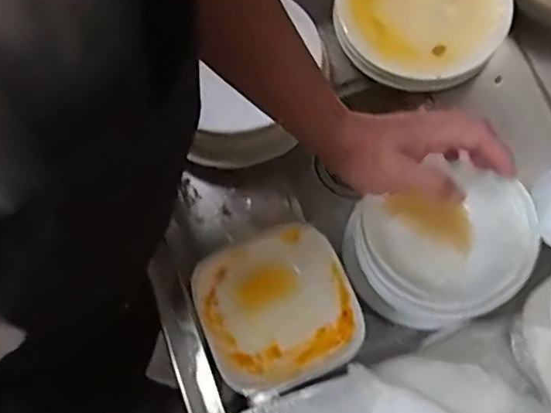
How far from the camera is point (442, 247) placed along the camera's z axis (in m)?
0.668

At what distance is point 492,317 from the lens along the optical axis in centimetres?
58.5

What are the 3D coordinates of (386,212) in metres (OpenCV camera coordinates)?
(0.127, 0.007, 0.686)

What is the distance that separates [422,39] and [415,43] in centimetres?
1.2

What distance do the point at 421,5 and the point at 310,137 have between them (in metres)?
0.418

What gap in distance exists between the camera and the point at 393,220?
2.243 feet

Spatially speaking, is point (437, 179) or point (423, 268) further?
point (423, 268)

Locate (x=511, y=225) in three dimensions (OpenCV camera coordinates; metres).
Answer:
(0.252, 0.020, 0.646)

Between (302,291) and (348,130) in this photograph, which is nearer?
(348,130)

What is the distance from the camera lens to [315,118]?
1.633 feet

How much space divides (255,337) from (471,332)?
21.2cm

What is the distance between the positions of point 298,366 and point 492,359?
0.603 feet

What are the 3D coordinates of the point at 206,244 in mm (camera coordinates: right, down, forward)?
(-95, 51, 809)

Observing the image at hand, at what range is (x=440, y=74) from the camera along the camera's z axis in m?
0.809

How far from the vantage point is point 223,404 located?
556 mm

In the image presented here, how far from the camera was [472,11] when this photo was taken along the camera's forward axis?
0.811 m

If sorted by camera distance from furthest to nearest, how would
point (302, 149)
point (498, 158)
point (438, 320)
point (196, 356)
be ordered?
point (302, 149), point (438, 320), point (196, 356), point (498, 158)

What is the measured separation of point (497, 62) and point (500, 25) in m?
0.081

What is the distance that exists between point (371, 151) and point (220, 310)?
24.5 cm

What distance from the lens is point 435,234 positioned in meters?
0.672

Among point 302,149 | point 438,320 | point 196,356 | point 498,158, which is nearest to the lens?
point 498,158

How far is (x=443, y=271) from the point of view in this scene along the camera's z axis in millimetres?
665

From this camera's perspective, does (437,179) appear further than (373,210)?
No
